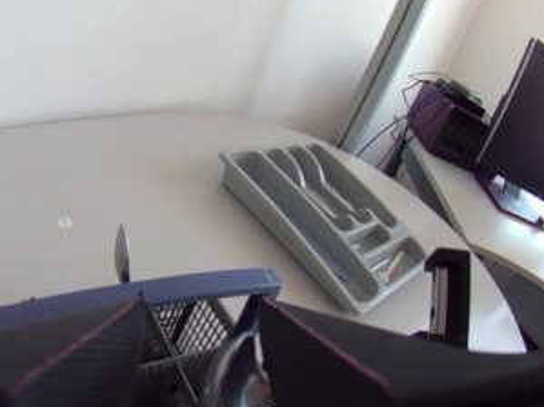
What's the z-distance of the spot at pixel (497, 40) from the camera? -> 184.1 centimeters
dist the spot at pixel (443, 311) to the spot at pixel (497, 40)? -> 219.6 centimeters
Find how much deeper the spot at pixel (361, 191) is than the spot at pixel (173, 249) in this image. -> 28.1 centimeters
